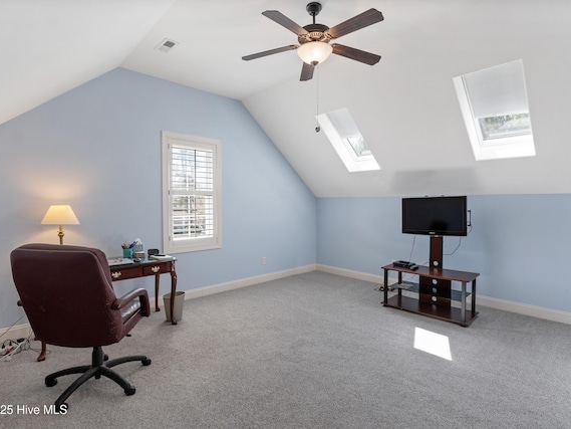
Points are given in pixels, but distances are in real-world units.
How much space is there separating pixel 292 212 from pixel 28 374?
4050 millimetres

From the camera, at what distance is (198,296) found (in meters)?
4.47

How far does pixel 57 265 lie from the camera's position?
6.45ft

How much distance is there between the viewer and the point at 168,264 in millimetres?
3477

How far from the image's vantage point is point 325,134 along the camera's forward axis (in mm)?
4639

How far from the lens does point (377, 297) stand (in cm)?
435

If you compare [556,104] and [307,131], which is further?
[307,131]

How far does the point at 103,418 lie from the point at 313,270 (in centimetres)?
442

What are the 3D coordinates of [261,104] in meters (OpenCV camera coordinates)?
(-0.36, -1.66, 4.80)

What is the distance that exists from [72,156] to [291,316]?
9.85ft

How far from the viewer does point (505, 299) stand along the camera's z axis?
3.80 meters

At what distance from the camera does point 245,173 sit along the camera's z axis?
5022 mm

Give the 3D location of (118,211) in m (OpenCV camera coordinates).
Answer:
(-1.97, -0.04, 3.82)

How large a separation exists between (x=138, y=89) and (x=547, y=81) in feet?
14.2

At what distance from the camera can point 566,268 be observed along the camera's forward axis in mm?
3369

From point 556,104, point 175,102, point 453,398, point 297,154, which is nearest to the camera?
point 453,398

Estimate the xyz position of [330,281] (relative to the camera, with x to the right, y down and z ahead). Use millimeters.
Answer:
(765, 1129, 5266)

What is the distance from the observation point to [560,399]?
2.07m

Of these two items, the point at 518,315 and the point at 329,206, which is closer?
the point at 518,315

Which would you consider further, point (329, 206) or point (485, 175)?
point (329, 206)

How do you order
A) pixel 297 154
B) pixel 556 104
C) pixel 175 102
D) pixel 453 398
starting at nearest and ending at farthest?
pixel 453 398 < pixel 556 104 < pixel 175 102 < pixel 297 154

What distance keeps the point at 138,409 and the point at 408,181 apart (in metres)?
4.07

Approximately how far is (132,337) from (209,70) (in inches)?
122
